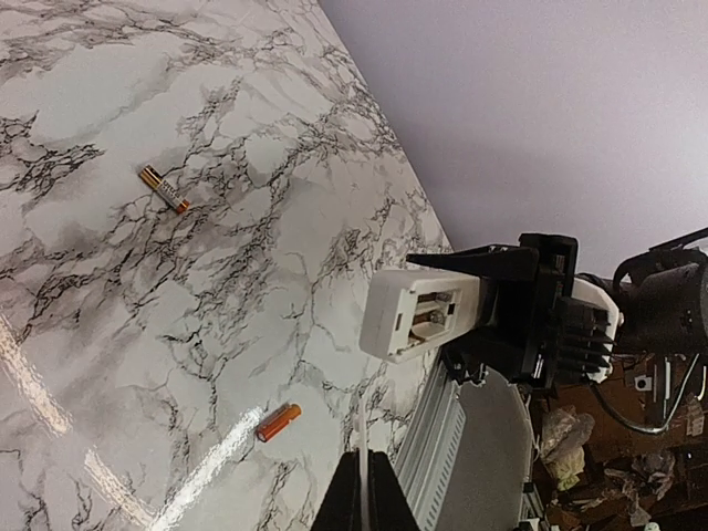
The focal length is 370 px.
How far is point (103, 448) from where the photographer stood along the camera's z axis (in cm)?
15.6

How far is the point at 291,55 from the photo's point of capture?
44.9 cm

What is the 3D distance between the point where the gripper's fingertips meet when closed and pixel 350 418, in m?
0.25

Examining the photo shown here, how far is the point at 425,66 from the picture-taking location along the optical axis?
2.086 ft

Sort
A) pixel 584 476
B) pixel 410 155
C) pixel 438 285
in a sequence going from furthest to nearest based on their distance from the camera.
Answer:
pixel 584 476 > pixel 410 155 > pixel 438 285

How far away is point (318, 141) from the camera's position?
0.44m

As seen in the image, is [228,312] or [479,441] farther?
[479,441]

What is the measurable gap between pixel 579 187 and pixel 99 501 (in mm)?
790

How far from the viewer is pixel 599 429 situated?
88.50 inches

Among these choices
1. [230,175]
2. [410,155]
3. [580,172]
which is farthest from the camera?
[410,155]

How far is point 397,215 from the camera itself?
0.56 m

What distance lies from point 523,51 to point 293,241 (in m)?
0.56

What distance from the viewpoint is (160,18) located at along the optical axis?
270mm

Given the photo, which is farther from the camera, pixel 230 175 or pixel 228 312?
pixel 230 175

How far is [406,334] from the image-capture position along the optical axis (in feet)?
0.48

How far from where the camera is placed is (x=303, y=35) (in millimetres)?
499

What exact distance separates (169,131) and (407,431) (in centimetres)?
39.2

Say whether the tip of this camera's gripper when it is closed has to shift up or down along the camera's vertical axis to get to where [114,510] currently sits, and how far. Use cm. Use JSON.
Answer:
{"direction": "down", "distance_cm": 7.7}

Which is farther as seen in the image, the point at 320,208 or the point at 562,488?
the point at 562,488

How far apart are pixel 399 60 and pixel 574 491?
3404 millimetres

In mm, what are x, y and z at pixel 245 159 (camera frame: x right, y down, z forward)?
(-107, -105, 324)

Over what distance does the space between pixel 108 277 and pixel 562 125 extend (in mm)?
713

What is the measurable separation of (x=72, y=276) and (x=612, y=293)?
34.6cm

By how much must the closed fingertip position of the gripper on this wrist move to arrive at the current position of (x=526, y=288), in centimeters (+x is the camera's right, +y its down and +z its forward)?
(9.8, -4.4, 11.7)

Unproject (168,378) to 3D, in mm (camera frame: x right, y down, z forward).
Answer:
(-120, 66, 206)

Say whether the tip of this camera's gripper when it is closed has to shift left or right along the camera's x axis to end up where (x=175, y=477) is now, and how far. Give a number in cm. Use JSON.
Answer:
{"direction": "left", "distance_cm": 11.4}

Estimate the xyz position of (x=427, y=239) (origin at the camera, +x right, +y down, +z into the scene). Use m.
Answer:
(0.115, -0.058, 0.637)
